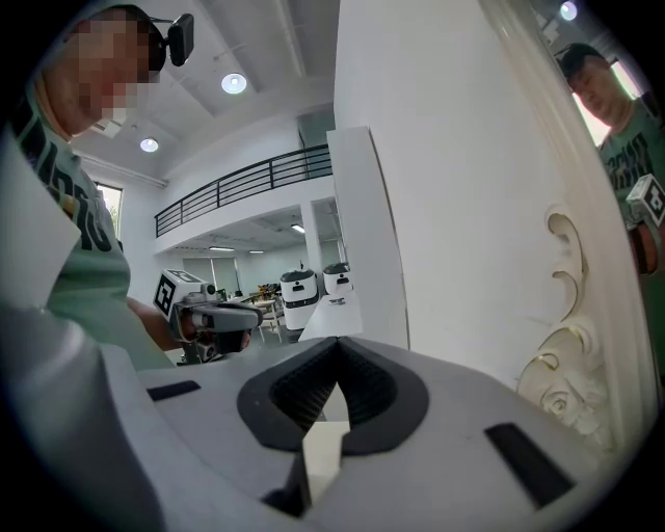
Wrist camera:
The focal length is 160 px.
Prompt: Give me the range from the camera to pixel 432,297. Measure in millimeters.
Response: Pixel 432,297 sits about 497 millimeters away.

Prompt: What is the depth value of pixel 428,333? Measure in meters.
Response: 0.551 meters, roughly.

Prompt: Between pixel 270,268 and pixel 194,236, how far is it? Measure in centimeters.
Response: It comes to 330.5 centimeters.

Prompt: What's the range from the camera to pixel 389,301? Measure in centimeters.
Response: That's 79.8 centimeters.

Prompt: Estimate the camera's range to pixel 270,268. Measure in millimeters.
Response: Estimated at 6365 millimeters.

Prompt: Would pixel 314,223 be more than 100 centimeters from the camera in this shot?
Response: Yes

